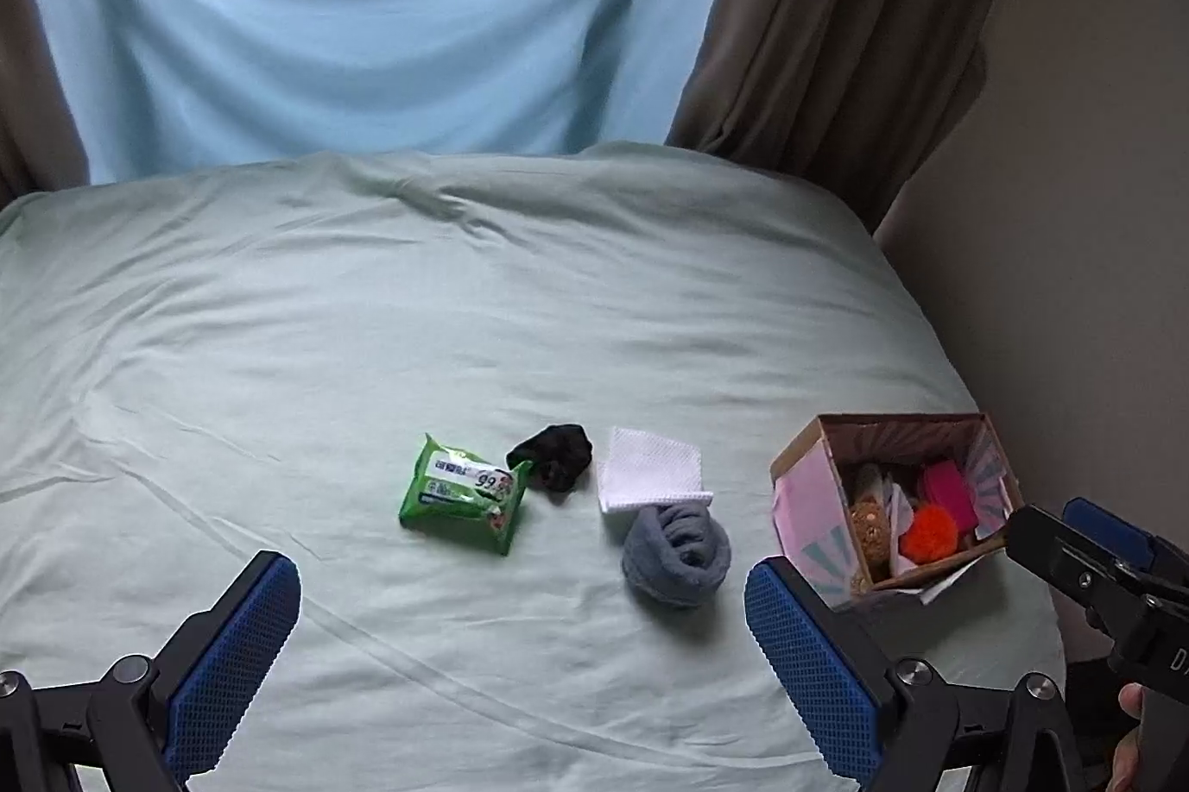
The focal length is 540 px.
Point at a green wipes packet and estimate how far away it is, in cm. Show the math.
Position in the image: (454, 484)
Edges: (414, 476), (518, 509)
Span in pixels = √((518 − 414)² + (509 − 476)²) = 109 px
Actual span ≈ 8.8 cm
Depth = focal length × actual span ÷ span in pixels = 540 × 8.8 ÷ 109 = 43.6 cm
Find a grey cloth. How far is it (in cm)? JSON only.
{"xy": [675, 558], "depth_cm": 38.9}
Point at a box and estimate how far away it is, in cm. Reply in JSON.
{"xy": [819, 543], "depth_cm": 42.0}
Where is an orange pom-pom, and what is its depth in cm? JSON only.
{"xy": [934, 535], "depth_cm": 43.6}
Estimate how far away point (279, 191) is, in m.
0.63
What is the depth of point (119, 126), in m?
0.68
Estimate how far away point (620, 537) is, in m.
0.45
